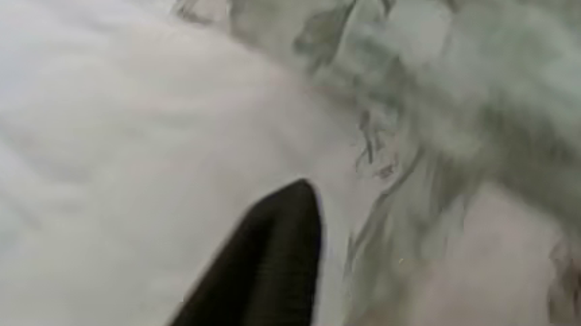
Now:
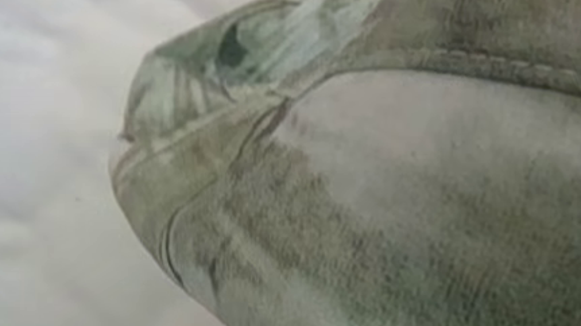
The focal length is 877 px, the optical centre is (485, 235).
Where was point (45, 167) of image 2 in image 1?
[101, 138]
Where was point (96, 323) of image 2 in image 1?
[148, 266]
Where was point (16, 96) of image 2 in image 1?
[76, 80]
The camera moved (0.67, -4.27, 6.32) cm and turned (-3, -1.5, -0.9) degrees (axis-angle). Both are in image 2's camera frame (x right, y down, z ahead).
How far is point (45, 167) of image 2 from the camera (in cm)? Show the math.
Same point in image 1: (101, 138)
Lens distortion: small
Corrected for the turn = (101, 138) rotated by (3, 1.5, 0.9) degrees = (127, 87)
Shift in x = 127 - 45 = 82 px
Pixels from centre = 127 - 485 = -358 px
Depth = (focal length × move right - pixels from centre × move ahead) / shift = (877 × 0.67 - (-358) × 6.32) / 82 = (587.59 - (-2262.56)) / 82 = 2850.15 / 82 = 34.8 cm
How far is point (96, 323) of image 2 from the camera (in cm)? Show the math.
Same point in image 1: (148, 266)
Lens distortion: small
Corrected for the turn = (148, 266) rotated by (3, 1.5, 0.9) degrees = (174, 215)
Shift in y = 215 - 323 = -108 px
Pixels from centre = 215 - 235 = -20 px
Depth = (focal length × move down - pixels from centre × move ahead) / shift = (877 × (-4.27) - (-20) × 6.32) / (-108) = (-3744.79 - (-126.4)) / (-108) = -3618.39 / (-108) = 33.5 cm
